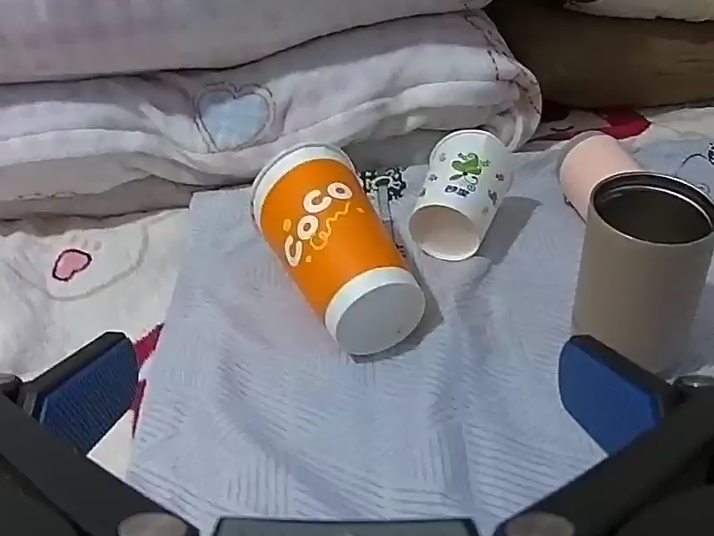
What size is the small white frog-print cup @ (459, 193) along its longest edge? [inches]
3.9
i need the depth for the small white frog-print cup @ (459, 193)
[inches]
17.5
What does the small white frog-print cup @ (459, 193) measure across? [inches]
2.2
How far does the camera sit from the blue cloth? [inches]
13.3
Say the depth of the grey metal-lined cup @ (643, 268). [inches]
11.9
